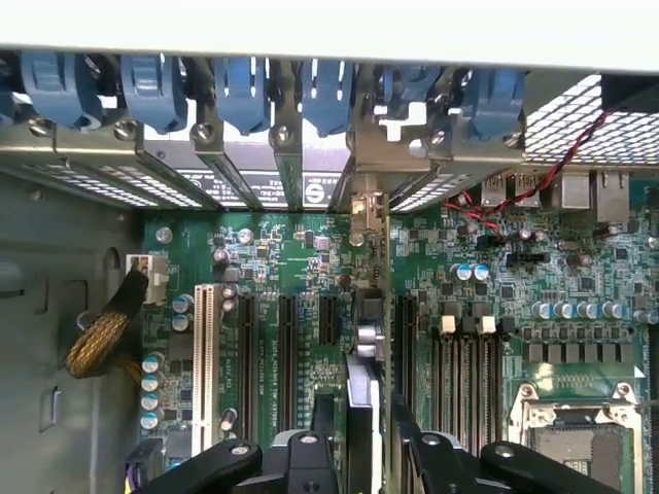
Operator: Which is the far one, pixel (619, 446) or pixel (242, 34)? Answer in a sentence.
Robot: Between pixel (619, 446) and pixel (242, 34), the more distant from the lens is pixel (619, 446).
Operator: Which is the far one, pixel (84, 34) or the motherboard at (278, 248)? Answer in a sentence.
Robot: Between pixel (84, 34) and the motherboard at (278, 248), the more distant from the lens is the motherboard at (278, 248).
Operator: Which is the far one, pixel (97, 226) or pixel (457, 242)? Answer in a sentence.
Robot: Between pixel (97, 226) and pixel (457, 242), the more distant from the lens is pixel (457, 242).
